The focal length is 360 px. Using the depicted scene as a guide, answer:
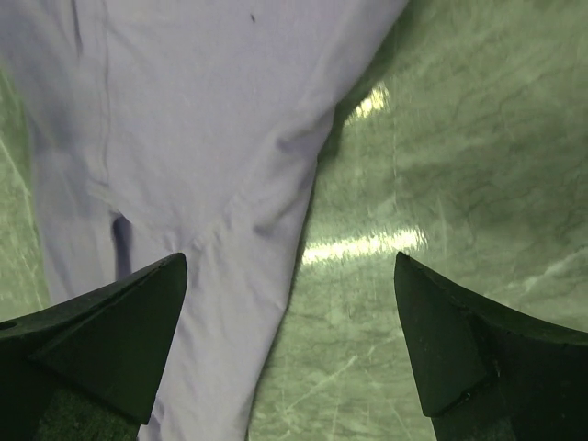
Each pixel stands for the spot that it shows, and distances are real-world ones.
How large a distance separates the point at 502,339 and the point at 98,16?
27.4 centimetres

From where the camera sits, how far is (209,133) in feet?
0.707

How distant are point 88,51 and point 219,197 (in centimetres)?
13.4

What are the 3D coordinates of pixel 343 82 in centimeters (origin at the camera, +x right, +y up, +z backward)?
(1.9, 6.2, -16.3)

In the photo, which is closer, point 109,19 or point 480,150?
point 480,150

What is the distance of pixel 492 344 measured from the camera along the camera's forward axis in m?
0.072

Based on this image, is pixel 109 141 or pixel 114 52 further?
pixel 109 141

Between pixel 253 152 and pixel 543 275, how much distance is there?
15.6 cm

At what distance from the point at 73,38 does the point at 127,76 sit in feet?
0.176

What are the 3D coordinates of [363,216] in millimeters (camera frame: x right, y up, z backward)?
(32, 1, -188)

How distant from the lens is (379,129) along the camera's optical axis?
0.169 metres

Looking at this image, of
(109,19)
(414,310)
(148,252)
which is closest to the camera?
(414,310)

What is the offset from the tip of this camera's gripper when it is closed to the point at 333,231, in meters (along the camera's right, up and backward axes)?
(0.023, 0.011, -0.050)

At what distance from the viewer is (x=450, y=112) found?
0.153 meters

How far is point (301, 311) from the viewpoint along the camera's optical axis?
229 millimetres

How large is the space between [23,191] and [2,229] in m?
0.085

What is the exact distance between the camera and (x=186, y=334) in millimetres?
294

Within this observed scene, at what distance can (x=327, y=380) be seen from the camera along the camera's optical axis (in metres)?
0.239

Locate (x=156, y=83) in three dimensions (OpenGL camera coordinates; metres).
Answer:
(-0.090, 0.084, -0.222)

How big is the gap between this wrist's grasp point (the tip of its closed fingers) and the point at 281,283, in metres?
0.083

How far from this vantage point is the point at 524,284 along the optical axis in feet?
0.532

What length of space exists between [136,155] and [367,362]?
20.6cm

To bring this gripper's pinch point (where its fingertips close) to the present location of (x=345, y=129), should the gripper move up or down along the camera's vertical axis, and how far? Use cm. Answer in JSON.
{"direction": "up", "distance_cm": 6.2}

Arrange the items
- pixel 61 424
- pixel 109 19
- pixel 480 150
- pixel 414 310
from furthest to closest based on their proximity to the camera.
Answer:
pixel 109 19
pixel 480 150
pixel 414 310
pixel 61 424

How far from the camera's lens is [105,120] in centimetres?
25.4

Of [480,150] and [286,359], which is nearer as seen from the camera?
[480,150]

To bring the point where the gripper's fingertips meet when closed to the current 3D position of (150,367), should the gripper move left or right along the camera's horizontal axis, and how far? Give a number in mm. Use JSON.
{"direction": "left", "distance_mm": 43}
